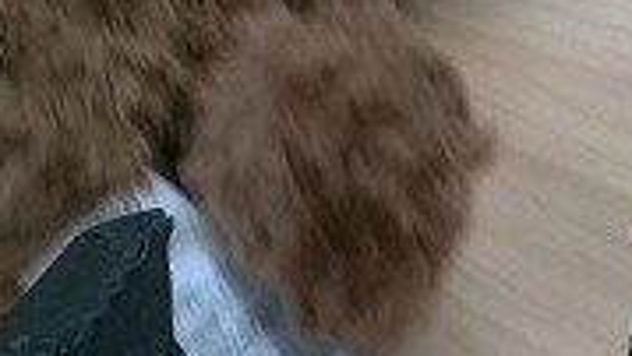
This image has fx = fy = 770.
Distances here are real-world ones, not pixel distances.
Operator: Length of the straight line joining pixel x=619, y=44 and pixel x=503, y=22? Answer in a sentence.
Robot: It comes to 3.3 centimeters.
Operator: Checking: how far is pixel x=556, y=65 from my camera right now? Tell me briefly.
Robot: 20.8 centimeters from the camera.
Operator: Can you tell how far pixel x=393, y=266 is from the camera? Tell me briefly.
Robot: Looks like 13.2 centimeters.
